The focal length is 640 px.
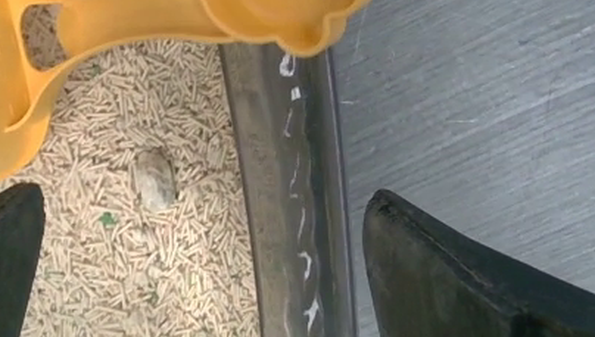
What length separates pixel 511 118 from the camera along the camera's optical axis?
10.83 inches

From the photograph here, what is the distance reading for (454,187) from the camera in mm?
280

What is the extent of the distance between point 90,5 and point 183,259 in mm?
120

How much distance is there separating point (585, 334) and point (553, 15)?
0.228m

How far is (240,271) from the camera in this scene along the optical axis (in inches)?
10.65

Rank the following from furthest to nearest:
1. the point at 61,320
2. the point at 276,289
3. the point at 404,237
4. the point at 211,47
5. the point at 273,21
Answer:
1. the point at 61,320
2. the point at 211,47
3. the point at 276,289
4. the point at 273,21
5. the point at 404,237

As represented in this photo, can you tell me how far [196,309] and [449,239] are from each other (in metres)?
0.181

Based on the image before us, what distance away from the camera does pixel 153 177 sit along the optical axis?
0.249 meters

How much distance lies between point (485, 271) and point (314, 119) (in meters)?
0.101

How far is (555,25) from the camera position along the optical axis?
0.268 m

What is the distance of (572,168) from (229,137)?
141 millimetres

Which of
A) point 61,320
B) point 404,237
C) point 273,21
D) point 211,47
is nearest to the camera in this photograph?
point 404,237

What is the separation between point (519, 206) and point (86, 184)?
0.181m

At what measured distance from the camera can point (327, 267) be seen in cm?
20.7

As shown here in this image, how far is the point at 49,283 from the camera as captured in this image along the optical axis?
0.884ft

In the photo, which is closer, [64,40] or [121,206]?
[64,40]

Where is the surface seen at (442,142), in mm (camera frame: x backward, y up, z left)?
(-277, 12, -59)

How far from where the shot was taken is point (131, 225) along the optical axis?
0.862 feet

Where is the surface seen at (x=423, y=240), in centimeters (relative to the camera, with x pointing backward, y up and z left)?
(-11.2, -1.2, -2.1)

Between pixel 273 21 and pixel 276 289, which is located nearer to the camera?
pixel 273 21

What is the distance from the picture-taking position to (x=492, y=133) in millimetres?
276

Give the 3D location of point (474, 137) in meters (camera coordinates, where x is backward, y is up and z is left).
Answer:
(-0.277, 0.013, -0.072)

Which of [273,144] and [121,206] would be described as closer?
[273,144]
